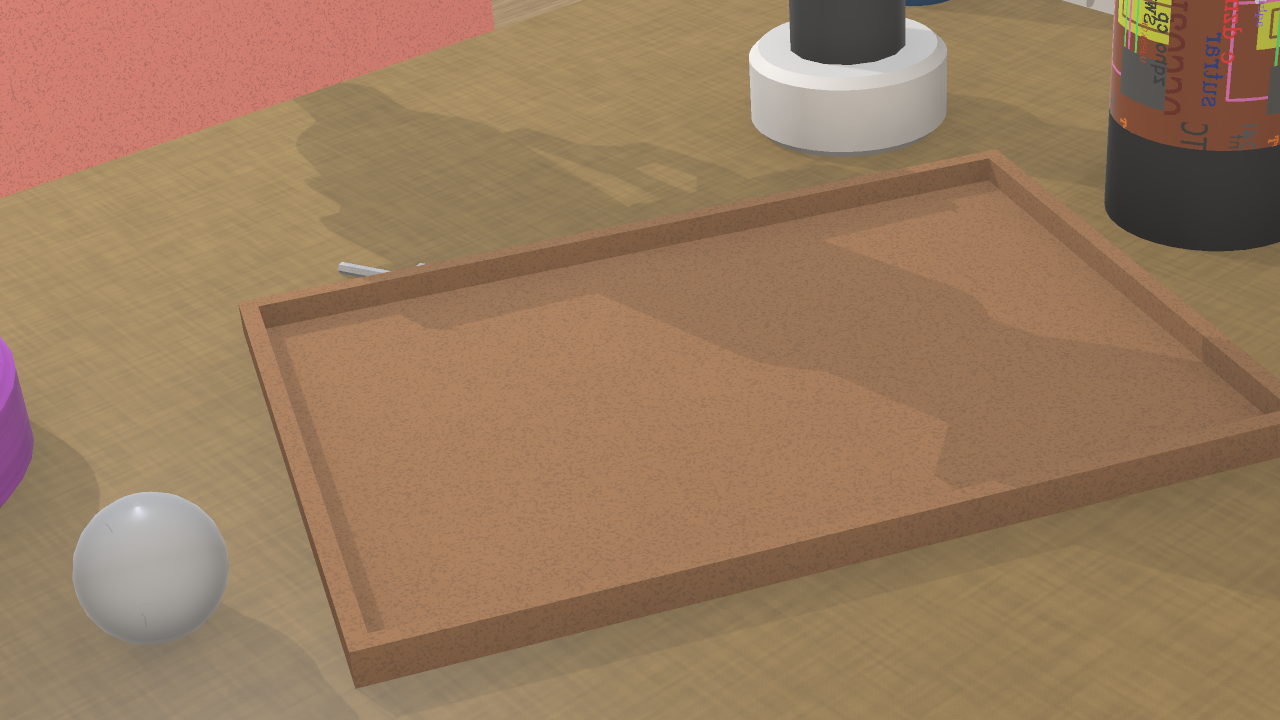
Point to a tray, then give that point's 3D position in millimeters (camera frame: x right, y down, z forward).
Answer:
(728, 405), at (29, 15, 655)

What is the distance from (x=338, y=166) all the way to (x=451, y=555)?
0.995ft

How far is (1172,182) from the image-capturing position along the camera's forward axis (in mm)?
724

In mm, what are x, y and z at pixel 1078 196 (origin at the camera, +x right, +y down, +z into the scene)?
(170, -63, 778)

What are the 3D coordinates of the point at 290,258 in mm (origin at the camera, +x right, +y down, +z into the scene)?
(-136, -39, 778)

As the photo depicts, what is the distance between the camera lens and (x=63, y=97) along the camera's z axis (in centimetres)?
120.5

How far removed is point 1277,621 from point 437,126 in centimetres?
46.1

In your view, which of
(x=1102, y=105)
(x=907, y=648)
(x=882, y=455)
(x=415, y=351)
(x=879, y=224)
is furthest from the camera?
(x=1102, y=105)

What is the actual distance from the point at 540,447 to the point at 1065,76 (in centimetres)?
36.0

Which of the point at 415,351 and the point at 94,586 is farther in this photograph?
the point at 415,351

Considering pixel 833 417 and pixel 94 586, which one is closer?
pixel 94 586

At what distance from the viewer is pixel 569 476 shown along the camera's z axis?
0.624 meters

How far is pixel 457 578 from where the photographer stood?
582 mm

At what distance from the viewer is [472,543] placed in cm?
59.6

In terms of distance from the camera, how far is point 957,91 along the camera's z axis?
0.876 meters

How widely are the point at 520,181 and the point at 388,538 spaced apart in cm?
25.8

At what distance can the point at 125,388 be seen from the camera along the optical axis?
0.698 m

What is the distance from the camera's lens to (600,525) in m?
0.600
